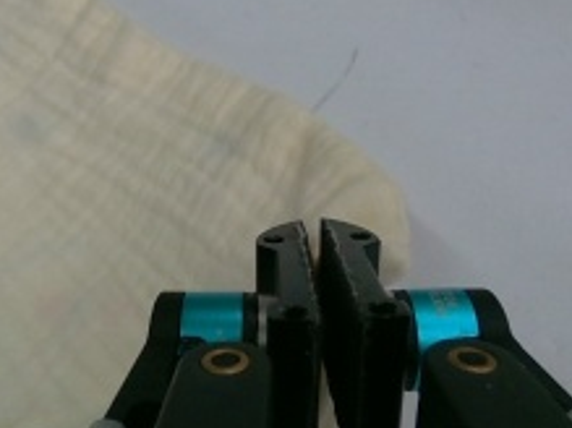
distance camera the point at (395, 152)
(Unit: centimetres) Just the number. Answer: 16
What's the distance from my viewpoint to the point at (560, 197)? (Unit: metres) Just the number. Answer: 0.15
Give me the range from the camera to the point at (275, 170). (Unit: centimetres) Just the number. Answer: 16
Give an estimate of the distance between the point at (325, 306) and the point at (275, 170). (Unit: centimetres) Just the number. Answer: 6
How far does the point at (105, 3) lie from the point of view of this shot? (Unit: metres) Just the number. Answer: 0.20
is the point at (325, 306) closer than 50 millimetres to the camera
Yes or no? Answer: no
